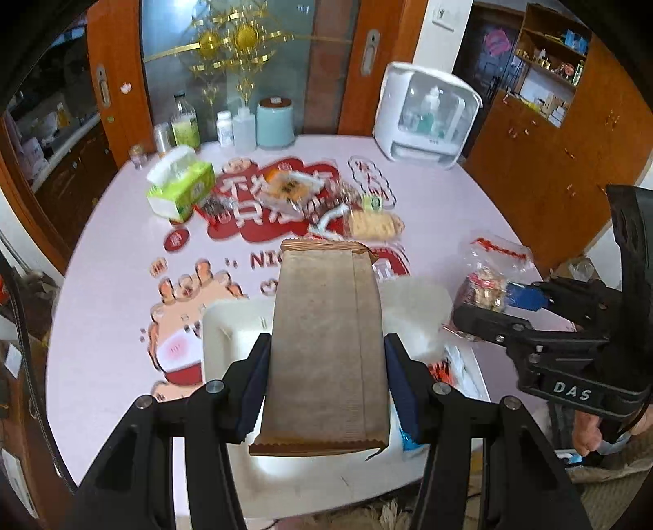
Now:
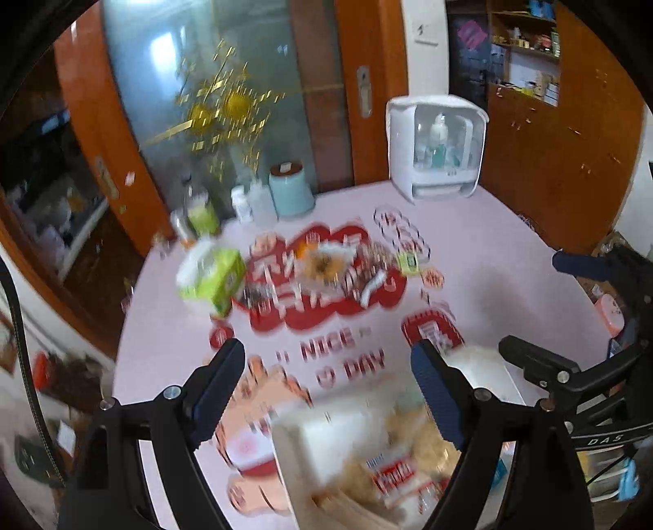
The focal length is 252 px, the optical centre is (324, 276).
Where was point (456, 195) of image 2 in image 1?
[434, 164]
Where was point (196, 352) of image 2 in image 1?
[148, 252]
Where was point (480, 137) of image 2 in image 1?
[469, 118]
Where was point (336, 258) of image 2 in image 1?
[304, 184]
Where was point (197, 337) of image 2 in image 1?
[152, 237]
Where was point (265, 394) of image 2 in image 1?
[205, 295]
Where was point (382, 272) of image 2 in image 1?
[344, 205]
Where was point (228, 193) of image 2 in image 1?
[215, 118]
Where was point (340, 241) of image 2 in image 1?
[310, 174]
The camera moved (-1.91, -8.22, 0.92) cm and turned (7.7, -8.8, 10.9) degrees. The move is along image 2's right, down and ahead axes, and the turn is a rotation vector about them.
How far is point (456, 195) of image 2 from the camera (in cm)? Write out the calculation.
Same point in image 1: (434, 164)
Lens distortion: too large to triangulate
Estimated depth ≈ 66.6 cm
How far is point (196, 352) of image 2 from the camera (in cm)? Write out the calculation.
Same point in image 1: (148, 252)
Lens distortion: too large to triangulate
Estimated depth ≈ 43.2 cm
